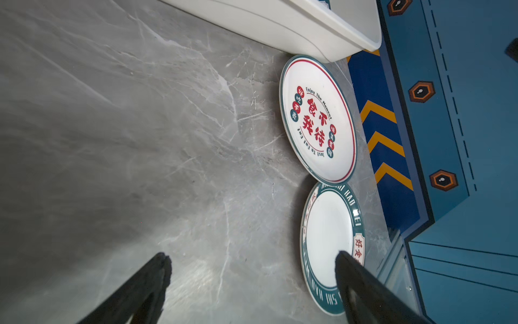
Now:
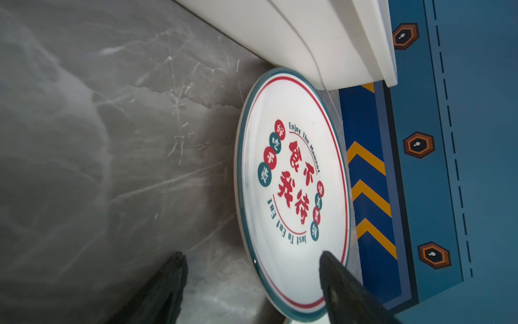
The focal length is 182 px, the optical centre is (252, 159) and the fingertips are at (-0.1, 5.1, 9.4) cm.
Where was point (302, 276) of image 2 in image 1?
[322, 170]
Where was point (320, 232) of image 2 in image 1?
[334, 154]
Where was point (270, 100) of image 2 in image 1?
[293, 74]
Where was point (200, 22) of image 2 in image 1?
[253, 42]
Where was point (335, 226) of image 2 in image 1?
[345, 153]
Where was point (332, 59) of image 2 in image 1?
[326, 44]
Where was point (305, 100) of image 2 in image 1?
[316, 72]
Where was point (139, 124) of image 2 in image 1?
[240, 92]
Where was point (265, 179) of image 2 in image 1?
[294, 118]
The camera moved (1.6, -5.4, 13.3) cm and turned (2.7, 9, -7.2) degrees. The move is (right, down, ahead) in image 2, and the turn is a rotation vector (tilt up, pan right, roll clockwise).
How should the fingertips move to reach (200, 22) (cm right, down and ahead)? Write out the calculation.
Same point in image 1: (253, 42)
Lens distortion: small
Without the rotation = (253, 42) rotated by (-2.7, -9, 7.2) degrees = (239, 52)
Disparity in x = 239 - 200 = 39 px
Pixels from centre = 239 - 252 = -13 px
Depth = (focal length * move right - pixels from centre * move ahead) / disparity = (182 * 1.6 - (-13) * 13.3) / 39 = (291.2 - (-172.9)) / 39 = 464.1 / 39 = 11.9 cm
Right of the camera: about -3.4 cm
Down from the camera: about -8.4 cm
From the fingertips = (right, down, depth) - fingertips = (-3.4, -8.4, 11.9) - (-0.1, 5.1, 9.4) = (-3.3, -13.5, 2.5) cm
If I closed now, would that point be between the fingertips? no
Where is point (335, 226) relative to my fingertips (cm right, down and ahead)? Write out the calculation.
Same point in image 1: (345, 153)
Lens distortion: small, but non-square pixels can throw off triangulation
Depth: about 22.1 cm
Right of the camera: about 10.1 cm
Down from the camera: about 7.7 cm
From the fingertips = (right, down, depth) - fingertips = (10.1, 7.7, 22.1) - (-0.1, 5.1, 9.4) = (10.2, 2.6, 12.7) cm
If I closed now, would that point be between the fingertips? no
